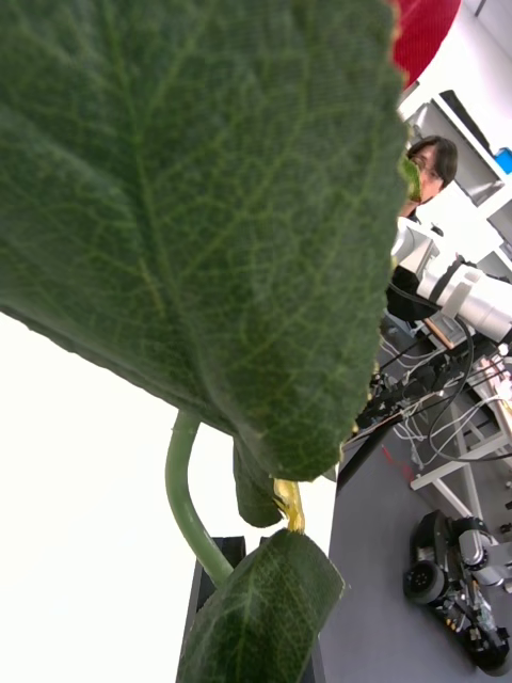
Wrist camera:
Input: From this vantage point, how far off is the spot at pixel x=481, y=482? Tell me briefly.
Output: It's about 3.68 metres away.
Input: How far is the spot at pixel x=411, y=503 from me, looking through this camera? Tell me briefly.
Output: Roughly 2.59 metres from the viewpoint.
Input: So how far away from us is the spot at pixel x=443, y=485 in this picture? Tell me briefly.
Output: It's about 2.70 metres away.
Input: Let me know the depth of the spot at pixel x=419, y=535. Tell me briefly.
Output: It's 2.29 metres away.
Input: What distance is the spot at pixel x=396, y=610 from the camera at? Tell me briefly.
Output: About 1.87 metres.
Input: How far is the spot at pixel x=469, y=447 from me, looking through this camera? Tell me briefly.
Output: 3.71 metres from the camera.
